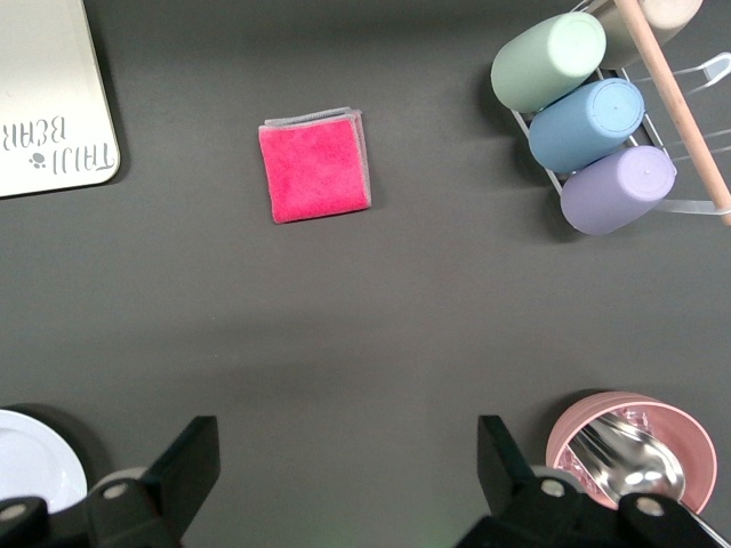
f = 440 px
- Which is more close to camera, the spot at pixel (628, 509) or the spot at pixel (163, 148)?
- The nearer one is the spot at pixel (628, 509).
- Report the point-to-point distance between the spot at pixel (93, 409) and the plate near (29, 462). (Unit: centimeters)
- About 11.8 centimeters, straight-line.
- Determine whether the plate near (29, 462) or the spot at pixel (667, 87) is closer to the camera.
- The spot at pixel (667, 87), it seems.
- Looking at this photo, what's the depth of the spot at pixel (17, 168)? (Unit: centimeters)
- Depth: 54.0 centimeters.
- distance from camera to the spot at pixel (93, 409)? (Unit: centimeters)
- 60.5 centimeters.
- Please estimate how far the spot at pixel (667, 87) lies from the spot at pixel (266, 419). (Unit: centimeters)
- The distance is about 57.5 centimeters.
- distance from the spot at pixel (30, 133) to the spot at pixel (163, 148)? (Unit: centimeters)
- About 16.3 centimeters apart.
